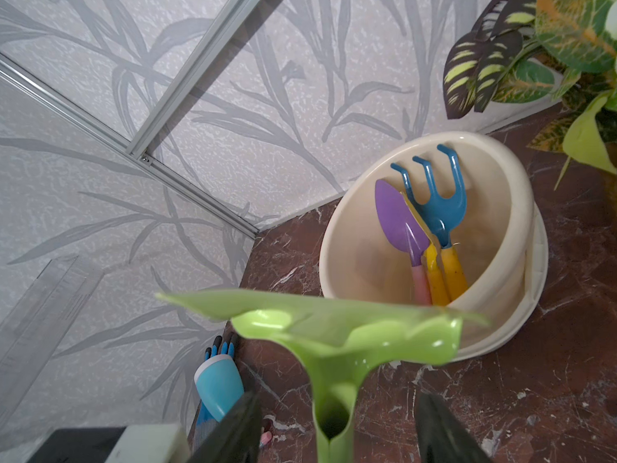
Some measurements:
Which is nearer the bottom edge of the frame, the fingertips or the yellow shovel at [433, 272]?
the fingertips
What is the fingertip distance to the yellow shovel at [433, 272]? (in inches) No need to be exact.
11 inches
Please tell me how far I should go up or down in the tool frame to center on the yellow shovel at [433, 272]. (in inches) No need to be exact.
down 4 inches
